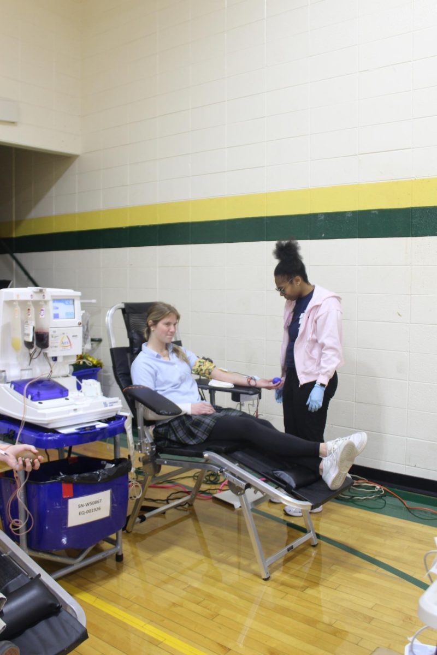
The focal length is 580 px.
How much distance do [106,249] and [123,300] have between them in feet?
1.64

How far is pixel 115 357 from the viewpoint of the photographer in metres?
3.07

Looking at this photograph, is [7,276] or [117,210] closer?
[117,210]

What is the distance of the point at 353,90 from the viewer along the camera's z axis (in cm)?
361

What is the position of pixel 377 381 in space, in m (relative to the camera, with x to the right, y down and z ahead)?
(0.99, 0.34, 3.61)

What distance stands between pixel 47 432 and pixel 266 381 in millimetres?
1308

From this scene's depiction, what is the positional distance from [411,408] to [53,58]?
4.27 meters

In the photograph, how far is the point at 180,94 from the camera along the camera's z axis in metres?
4.54

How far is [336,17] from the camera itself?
12.0 feet

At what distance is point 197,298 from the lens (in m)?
4.52

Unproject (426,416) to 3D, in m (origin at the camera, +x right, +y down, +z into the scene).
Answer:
(1.24, 0.53, 3.45)

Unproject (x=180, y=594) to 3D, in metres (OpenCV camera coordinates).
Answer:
(-0.15, 1.09, 2.36)

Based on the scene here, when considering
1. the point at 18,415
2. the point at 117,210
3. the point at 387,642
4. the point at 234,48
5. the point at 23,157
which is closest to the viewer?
the point at 387,642

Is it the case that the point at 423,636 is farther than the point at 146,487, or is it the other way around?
the point at 146,487

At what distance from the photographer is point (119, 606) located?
227 centimetres

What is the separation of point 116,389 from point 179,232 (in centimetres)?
160

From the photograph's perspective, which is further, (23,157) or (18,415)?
(23,157)

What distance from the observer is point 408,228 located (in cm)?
345

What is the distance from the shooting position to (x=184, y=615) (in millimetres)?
2209

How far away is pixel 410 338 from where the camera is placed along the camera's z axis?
3.48 metres

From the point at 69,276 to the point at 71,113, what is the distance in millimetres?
1502

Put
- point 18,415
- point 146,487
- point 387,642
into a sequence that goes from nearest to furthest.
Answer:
point 387,642
point 18,415
point 146,487

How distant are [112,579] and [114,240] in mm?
3261
